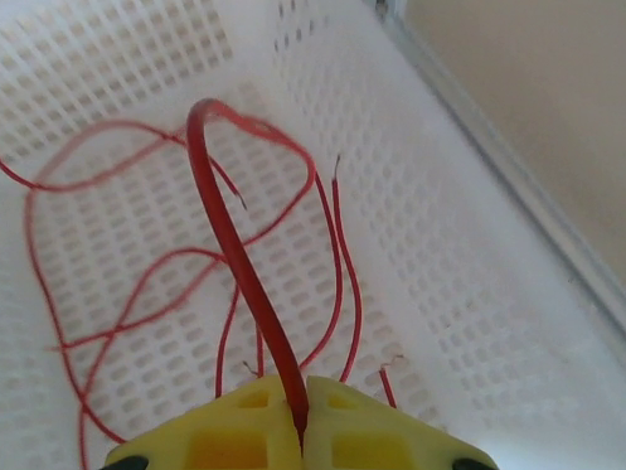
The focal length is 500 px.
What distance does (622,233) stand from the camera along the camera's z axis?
29.4 cm

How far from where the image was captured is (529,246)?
0.185 metres

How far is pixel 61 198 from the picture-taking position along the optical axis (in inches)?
12.18

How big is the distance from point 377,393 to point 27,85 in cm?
26.2

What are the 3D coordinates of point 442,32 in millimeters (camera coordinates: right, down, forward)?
(92, -144, 352)

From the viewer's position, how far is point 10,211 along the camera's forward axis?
0.999 ft

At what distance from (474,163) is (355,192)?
92mm

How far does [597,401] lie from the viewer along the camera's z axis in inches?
6.80

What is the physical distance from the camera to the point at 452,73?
367mm

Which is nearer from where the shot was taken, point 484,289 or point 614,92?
point 484,289

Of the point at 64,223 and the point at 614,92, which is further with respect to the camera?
the point at 64,223

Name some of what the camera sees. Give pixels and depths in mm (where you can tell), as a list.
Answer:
- white basket (132,25): 281 mm
- red cable (224,227)

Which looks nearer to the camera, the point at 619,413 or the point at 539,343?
the point at 619,413

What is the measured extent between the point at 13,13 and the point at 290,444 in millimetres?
271

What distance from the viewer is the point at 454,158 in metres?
0.199

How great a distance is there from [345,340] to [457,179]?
11.7 cm

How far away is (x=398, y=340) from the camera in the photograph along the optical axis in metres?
0.272

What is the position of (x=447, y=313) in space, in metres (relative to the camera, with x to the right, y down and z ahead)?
(0.065, 0.038, 0.242)
